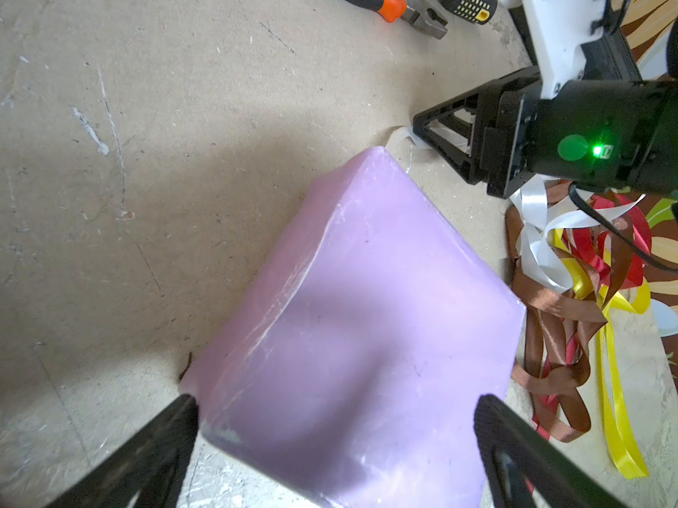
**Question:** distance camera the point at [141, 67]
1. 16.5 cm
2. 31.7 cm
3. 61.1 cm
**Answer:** 1

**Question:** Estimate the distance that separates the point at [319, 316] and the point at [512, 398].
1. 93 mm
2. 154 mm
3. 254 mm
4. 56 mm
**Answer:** 3

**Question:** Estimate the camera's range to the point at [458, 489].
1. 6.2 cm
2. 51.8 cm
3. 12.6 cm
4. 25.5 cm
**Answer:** 3

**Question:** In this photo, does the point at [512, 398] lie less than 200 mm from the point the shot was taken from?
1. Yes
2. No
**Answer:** 2

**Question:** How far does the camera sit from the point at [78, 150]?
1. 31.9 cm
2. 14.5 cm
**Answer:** 2

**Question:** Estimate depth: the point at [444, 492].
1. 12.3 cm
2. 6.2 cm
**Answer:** 1

